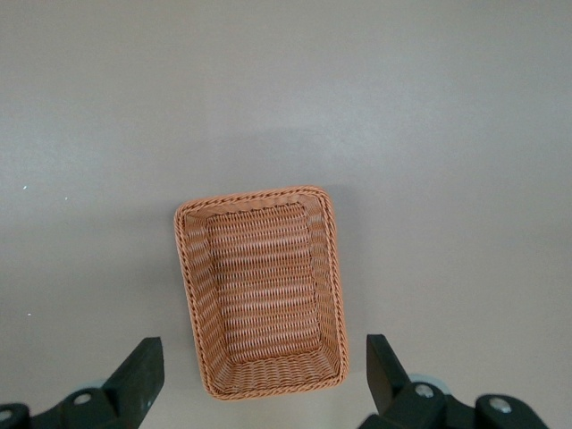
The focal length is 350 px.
**How wide must the gripper open to fit around the basket? In mm, please. Number only.**
240

**What distance is the basket from the camera at? In mm, please. Number only.**
590

